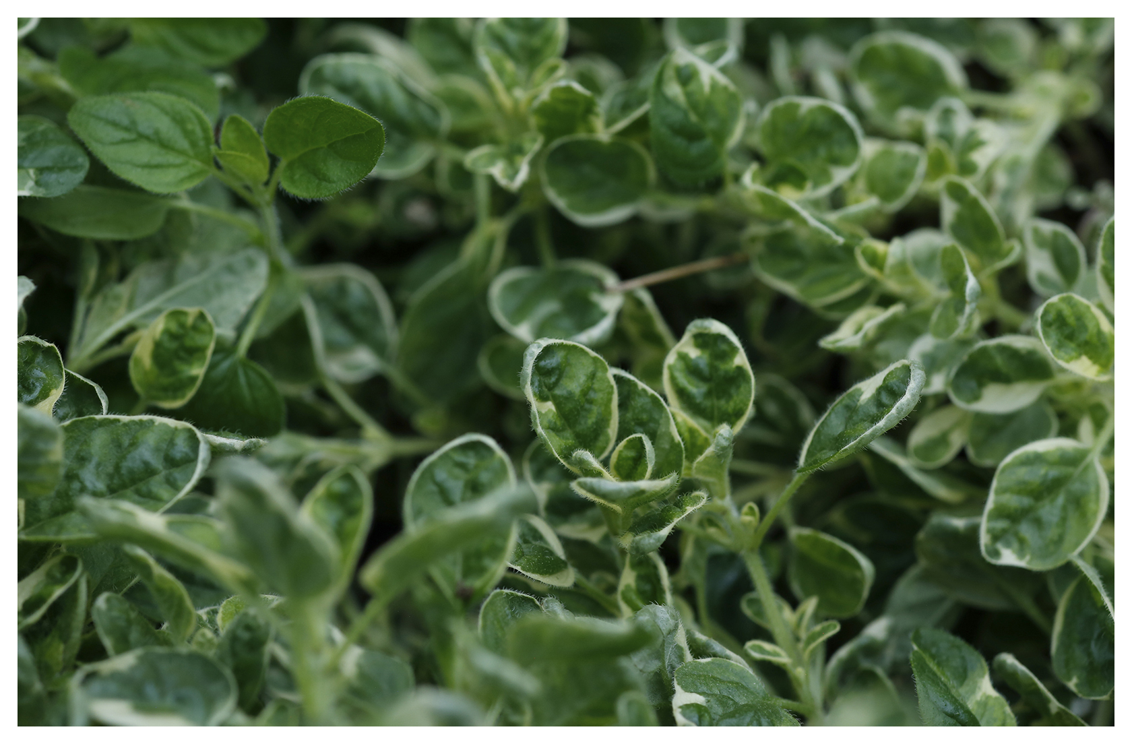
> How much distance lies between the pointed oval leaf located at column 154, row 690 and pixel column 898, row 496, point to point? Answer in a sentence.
The 3D distance between the pointed oval leaf located at column 154, row 690 and pixel column 898, row 496 comes to 12.3 centimeters.
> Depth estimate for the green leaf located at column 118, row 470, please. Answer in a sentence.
The distance from the camera to the green leaf located at column 118, row 470 is 17.7 centimeters.
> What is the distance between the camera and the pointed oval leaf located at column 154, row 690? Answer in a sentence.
The pointed oval leaf located at column 154, row 690 appears at a camera distance of 15.5 centimeters.
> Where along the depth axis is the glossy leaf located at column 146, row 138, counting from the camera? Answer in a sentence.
The camera is separated from the glossy leaf located at column 146, row 138 by 19.5 centimeters.
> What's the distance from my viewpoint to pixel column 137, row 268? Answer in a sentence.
The camera's distance to pixel column 137, row 268 comes out to 21.7 centimeters.
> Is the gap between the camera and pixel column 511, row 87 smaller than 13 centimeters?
Nope.
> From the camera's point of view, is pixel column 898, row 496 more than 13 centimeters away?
Yep.
